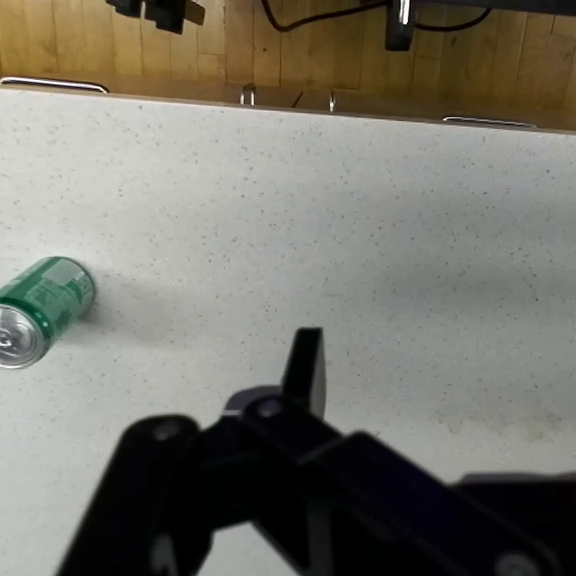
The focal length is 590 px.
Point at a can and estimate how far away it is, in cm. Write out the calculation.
Position in the image: (33, 308)
Opposite edges: (8, 282), (53, 344)
Apparent size = sqrt((53 - 8)**2 + (344 - 282)**2) = 77 px
Physical size ~ 6.2 cm
Depth = focal length * physical size / apparent size = 590 * 6.2 / 77 = 47.5 cm
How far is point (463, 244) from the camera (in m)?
0.528
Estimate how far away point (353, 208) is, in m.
0.511
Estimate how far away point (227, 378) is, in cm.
56.7
